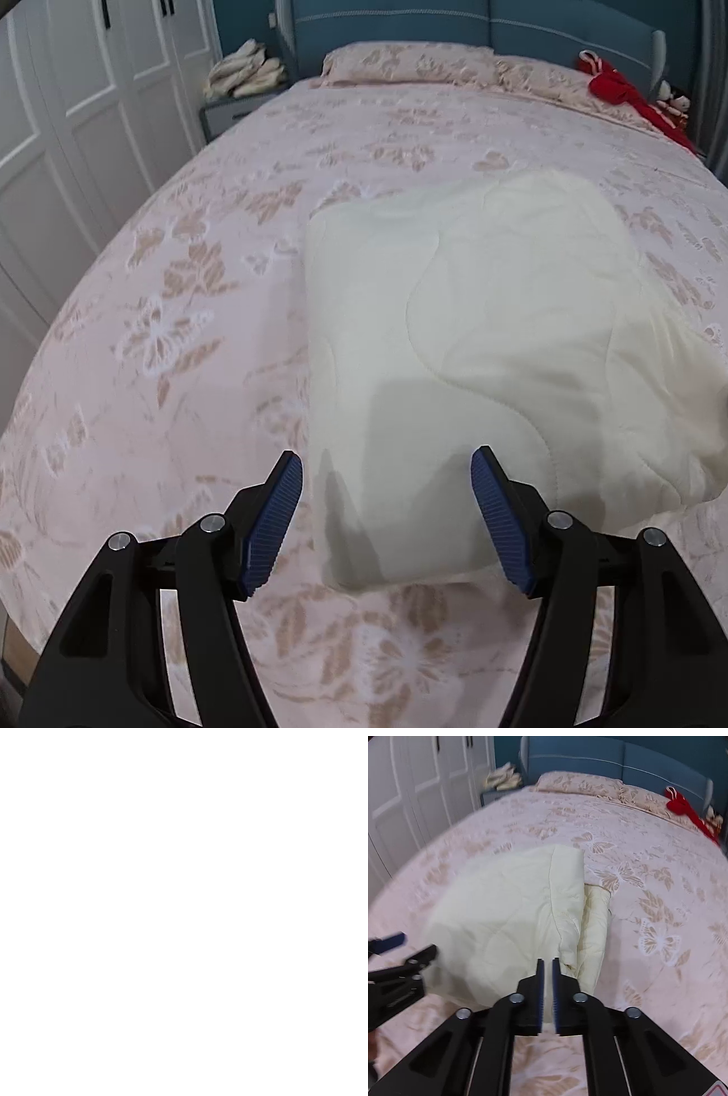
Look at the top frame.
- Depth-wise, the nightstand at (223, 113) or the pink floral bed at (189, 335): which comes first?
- The pink floral bed, it seems.
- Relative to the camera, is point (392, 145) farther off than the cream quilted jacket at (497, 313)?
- Yes.
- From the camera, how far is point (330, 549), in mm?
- That's 133 millimetres.
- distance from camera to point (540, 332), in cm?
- It's about 14.0 centimetres away.
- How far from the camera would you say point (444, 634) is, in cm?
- Roughly 15.7 centimetres from the viewpoint.
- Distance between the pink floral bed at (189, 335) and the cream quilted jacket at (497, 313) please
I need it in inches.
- Around 11.0 inches, point to point.
